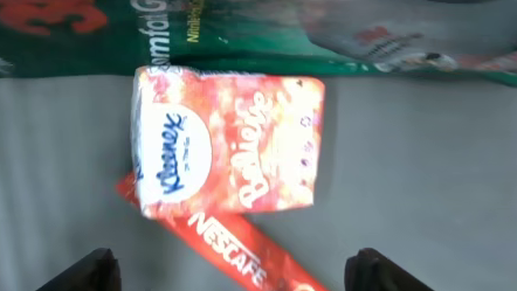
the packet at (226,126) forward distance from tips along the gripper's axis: 0.057 m
